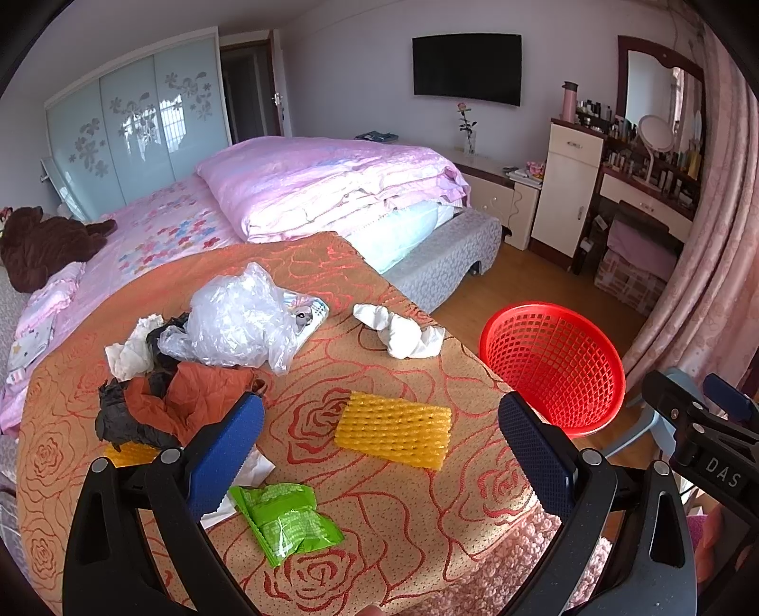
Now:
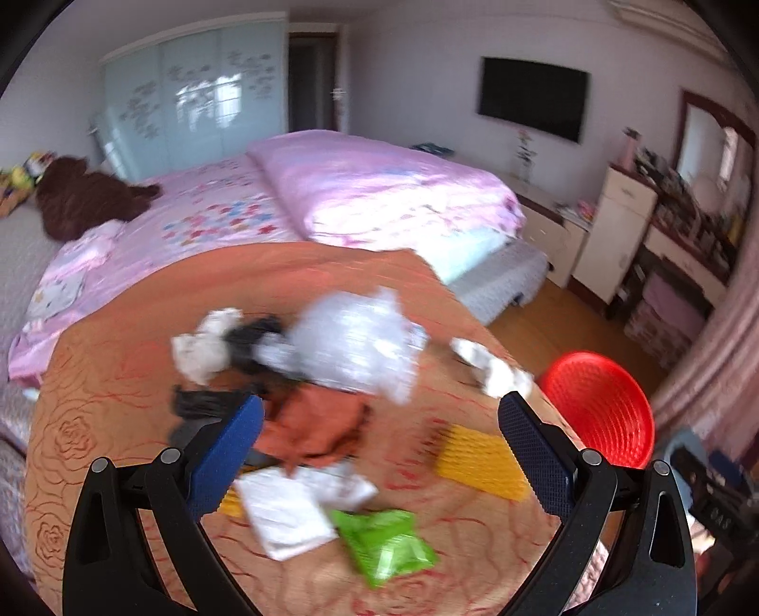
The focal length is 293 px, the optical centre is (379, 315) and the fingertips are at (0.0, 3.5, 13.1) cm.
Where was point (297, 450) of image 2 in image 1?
[184, 426]
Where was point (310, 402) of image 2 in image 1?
[190, 379]
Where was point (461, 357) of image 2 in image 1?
[364, 323]
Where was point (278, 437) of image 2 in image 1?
[166, 414]
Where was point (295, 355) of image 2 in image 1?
[187, 341]
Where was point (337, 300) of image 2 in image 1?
[215, 284]
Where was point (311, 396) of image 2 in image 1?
[192, 373]
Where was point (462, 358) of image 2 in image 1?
[365, 324]
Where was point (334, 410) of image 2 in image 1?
[217, 385]
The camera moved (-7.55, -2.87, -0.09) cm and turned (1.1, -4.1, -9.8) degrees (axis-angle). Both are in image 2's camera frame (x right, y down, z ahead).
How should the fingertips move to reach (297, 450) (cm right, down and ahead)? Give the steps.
Match in image 1: (184, 426)
Lens distortion: too large to triangulate
Depth: about 16.0 cm
Right of the camera: about -5.0 cm
Down from the camera: about 8.2 cm
From the fingertips = (right, down, depth) - fingertips = (-5.0, 8.2, 16.0) - (0.0, 3.5, 13.1) = (-5.0, 4.7, 2.9) cm
Would closing now pinch that exact spot? no
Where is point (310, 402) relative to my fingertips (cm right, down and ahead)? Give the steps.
Match in image 1: (190, 379)
Lens distortion: too large to triangulate
Depth: about 16.3 cm
Right of the camera: about -4.1 cm
Down from the camera: about 5.1 cm
From the fingertips = (right, down, depth) - fingertips = (-4.1, 5.1, 16.3) - (0.0, 3.5, 13.1) = (-4.1, 1.6, 3.2) cm
Would closing now pinch that exact spot? no
